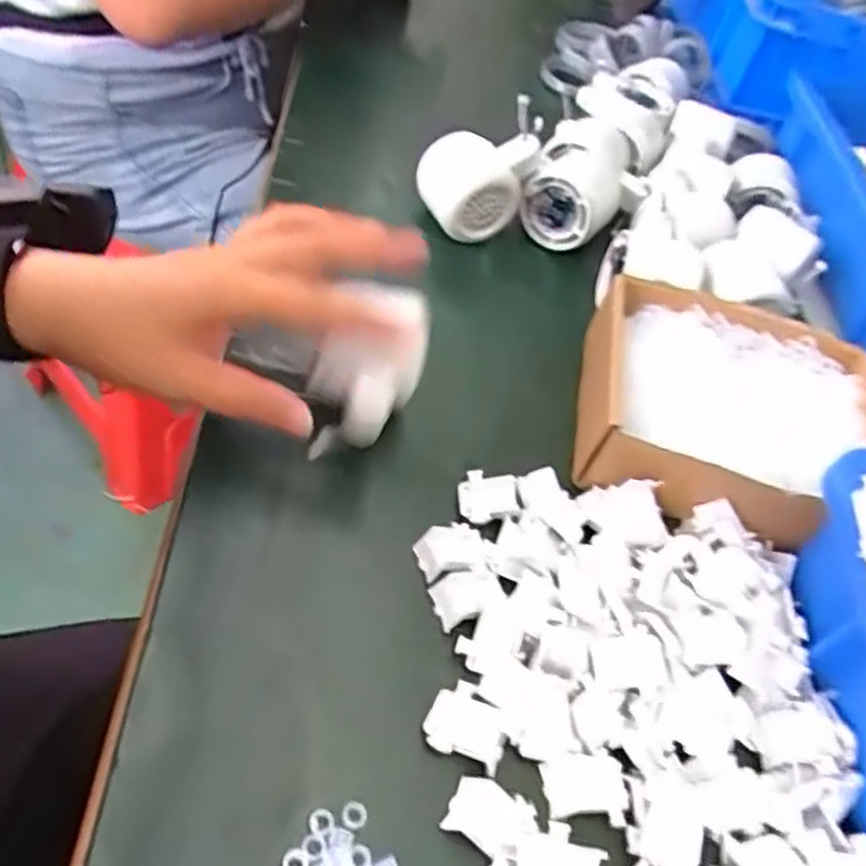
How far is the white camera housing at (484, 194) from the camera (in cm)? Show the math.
Endpoints: (417, 167), (530, 166)
Physical span ≈ 7.9 cm
Span in the image = √((530 − 417)² + (167 − 166)²) = 113 px
Focal length ≈ 750 px
Depth = focal length × physical span / span in the image = 750 × 7.9 / 113 = 52.4 cm
